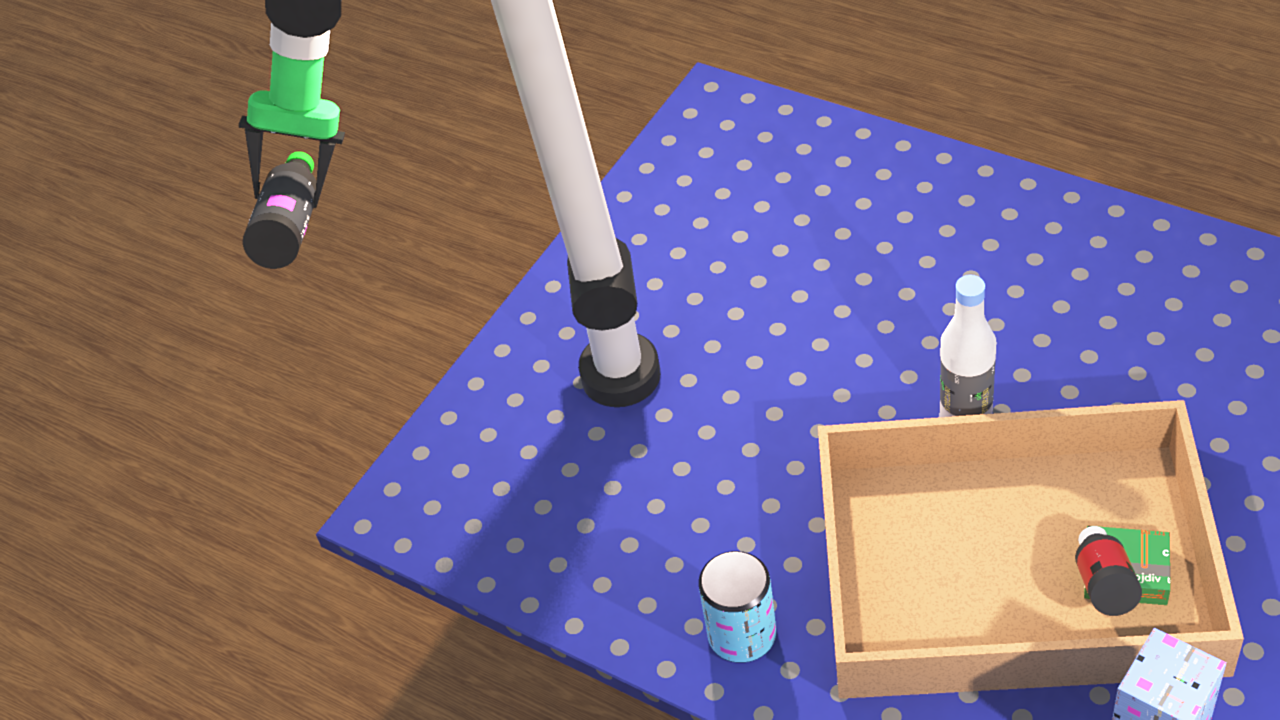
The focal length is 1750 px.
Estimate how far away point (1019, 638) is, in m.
1.83
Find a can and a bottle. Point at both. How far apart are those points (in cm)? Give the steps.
Can: pixel (737, 606), depth ~ 177.6 cm
Bottle: pixel (1107, 573), depth ~ 174.5 cm
Offset in the image plane ~ 37.0 cm
Depth offset = 177.6 - 174.5 = 3.1 cm
Straight-line distance = sqrt(offset in the image plane**2 + depth offset**2) = sqrt(37.0**2 + 3.1**2) = 37.1 cm
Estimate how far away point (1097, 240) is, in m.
2.18
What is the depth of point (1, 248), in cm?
343.3
